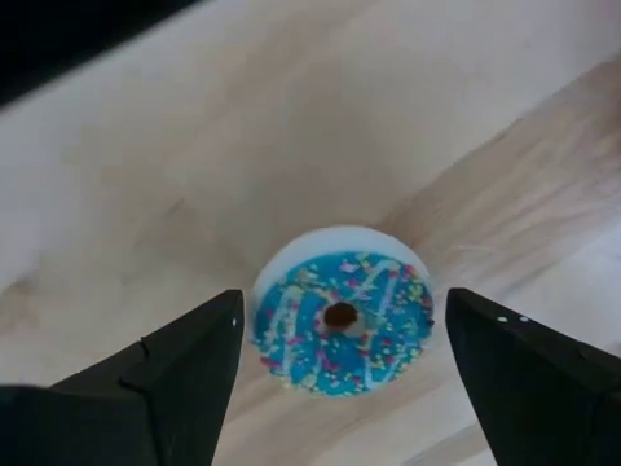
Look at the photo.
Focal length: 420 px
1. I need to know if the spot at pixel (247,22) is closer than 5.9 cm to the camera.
No
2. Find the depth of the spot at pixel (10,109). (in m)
0.094 m
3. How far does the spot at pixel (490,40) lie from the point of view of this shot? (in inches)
3.9 in
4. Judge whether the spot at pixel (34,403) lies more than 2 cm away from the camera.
Yes
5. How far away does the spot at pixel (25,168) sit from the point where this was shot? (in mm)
100 mm
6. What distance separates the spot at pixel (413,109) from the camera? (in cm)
10.4 cm
